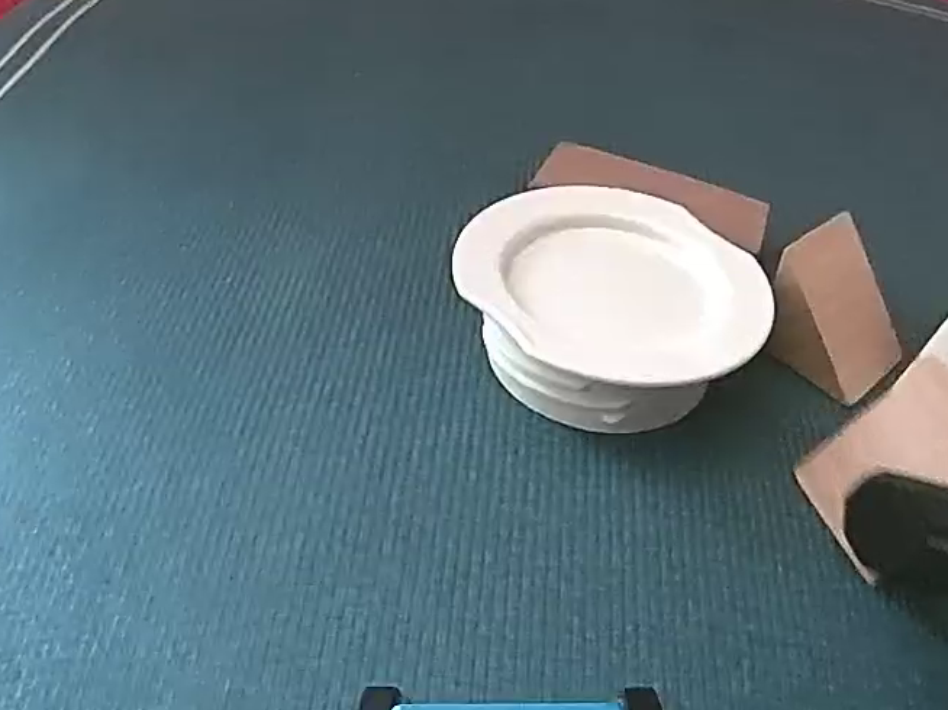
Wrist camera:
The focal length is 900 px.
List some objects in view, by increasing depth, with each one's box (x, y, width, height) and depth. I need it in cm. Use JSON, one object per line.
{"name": "white plastic lid", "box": [452, 185, 322, 202], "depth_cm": 18.1}
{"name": "wooden block", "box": [767, 212, 135, 194], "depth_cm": 19.0}
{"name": "wooden block", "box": [531, 142, 239, 112], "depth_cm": 21.4}

